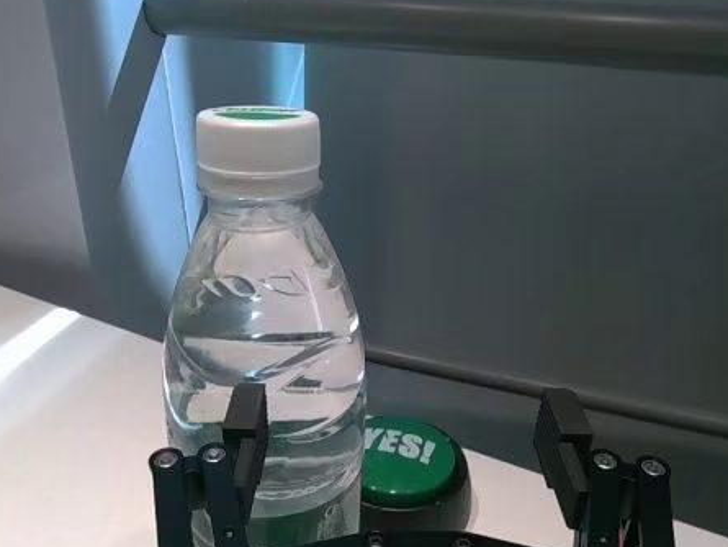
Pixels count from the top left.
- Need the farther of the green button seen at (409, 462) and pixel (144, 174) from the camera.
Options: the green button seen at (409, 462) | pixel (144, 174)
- pixel (144, 174)
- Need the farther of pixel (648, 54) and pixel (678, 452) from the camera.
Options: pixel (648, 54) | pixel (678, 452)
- pixel (678, 452)
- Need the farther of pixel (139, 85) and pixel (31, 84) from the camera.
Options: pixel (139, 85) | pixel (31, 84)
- pixel (139, 85)
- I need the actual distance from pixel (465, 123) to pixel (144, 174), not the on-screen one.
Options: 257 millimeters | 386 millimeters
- 386 millimeters
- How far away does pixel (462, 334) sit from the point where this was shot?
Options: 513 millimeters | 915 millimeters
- 915 millimeters
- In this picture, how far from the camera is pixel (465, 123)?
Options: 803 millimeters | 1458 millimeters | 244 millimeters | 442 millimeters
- 803 millimeters
